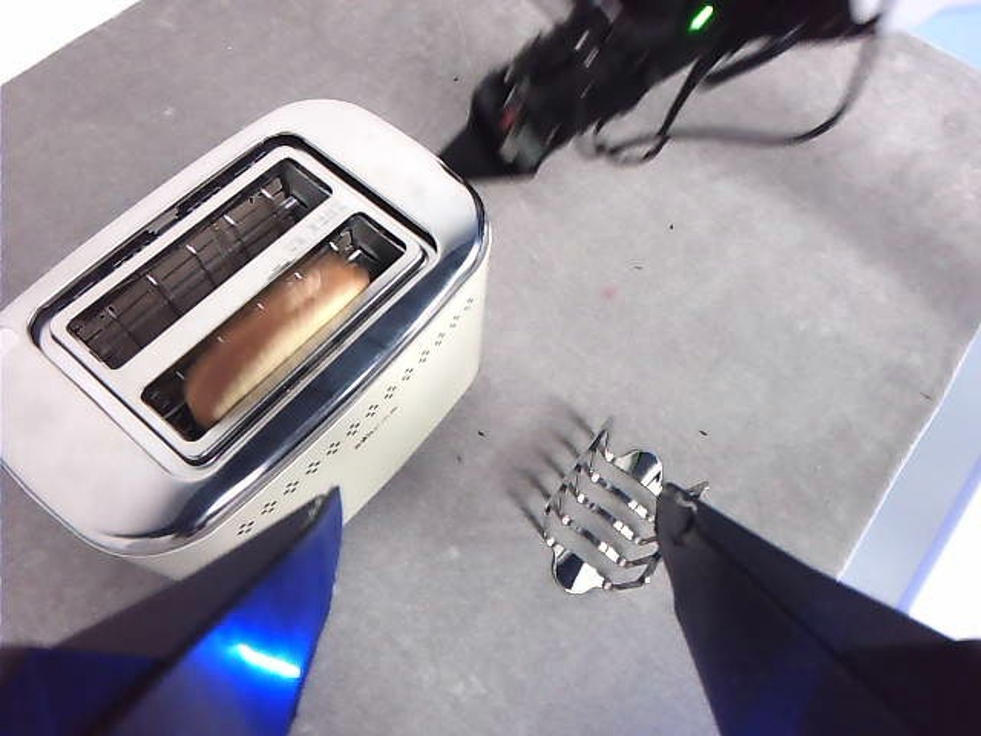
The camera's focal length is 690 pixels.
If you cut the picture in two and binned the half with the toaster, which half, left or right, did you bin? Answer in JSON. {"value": "left"}
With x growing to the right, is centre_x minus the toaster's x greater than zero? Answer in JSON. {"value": "yes"}
